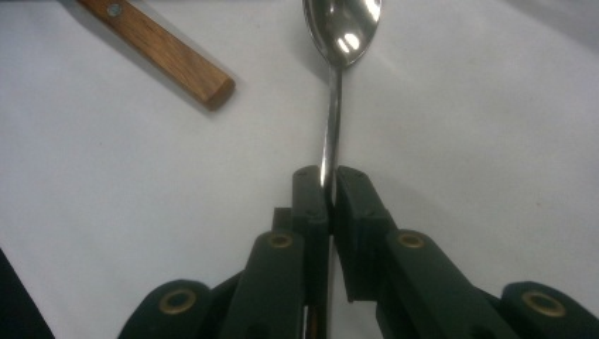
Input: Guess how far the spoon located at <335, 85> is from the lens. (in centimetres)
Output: 12.5 cm
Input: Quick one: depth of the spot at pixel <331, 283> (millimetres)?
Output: 104 mm
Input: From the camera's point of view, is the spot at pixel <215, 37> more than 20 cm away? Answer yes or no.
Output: no
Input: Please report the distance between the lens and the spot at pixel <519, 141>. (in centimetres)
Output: 11.2 cm
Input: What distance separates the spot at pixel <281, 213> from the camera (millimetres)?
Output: 84 mm
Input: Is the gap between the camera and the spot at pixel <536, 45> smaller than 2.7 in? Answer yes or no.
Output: no
